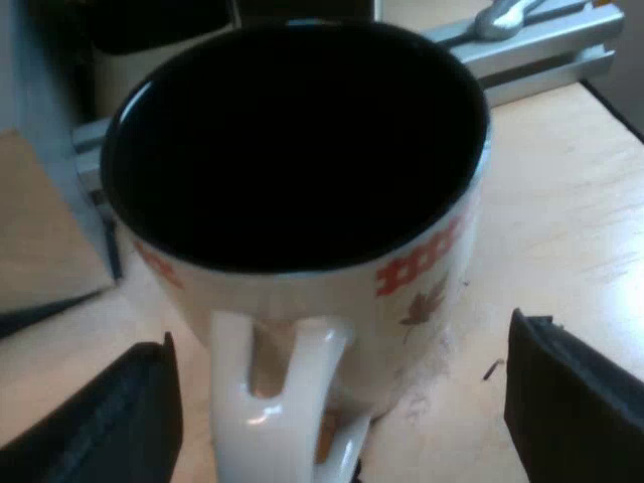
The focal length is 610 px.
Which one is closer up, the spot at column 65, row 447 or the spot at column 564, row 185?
The spot at column 65, row 447.
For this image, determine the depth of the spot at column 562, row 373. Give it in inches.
3.6 inches.
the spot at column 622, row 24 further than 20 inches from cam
No.
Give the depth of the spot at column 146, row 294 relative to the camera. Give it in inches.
9.3 inches.
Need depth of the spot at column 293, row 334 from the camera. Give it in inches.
4.6 inches.
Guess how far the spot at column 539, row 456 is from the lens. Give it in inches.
4.0 inches.
